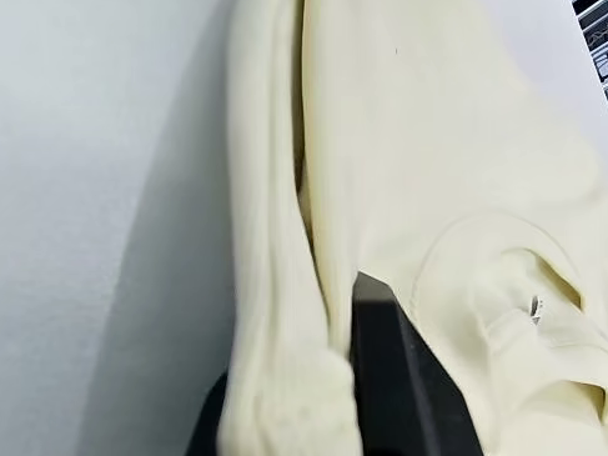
Input: Estimate the camera's range to point column 93, row 384. Tell me briefly.
Output: The camera depth at point column 93, row 384 is 0.067 metres.
Input: Give the 3D distance separating point column 110, row 294 and point column 34, row 168. Answer in a sentence.
Output: From point column 110, row 294 to point column 34, row 168 it is 0.025 metres.
Input: Estimate depth: point column 117, row 290. Answer in a sentence.
Output: Seen from the camera, point column 117, row 290 lies at a depth of 0.072 metres.
Input: In this image, is point column 0, row 381 over 0.1 metres away from the camera? (yes/no)
Output: no
Input: What distance is there between point column 117, row 290 and point column 461, row 226? Answer in a sentence.
Output: Point column 117, row 290 and point column 461, row 226 sit about 0.100 metres from each other.
Input: Point column 0, row 381 and point column 445, row 385: distance? Answer in a sentence.
Output: Point column 0, row 381 and point column 445, row 385 are 0.071 metres apart.
Input: Find the distance between point column 34, row 168 and the camera. Answer in a sentence.
Output: The distance between the lens and point column 34, row 168 is 0.072 metres.
Input: Depth ordering question: point column 461, row 226 in front of point column 110, row 294 relative to the camera? (yes/no)
Output: no
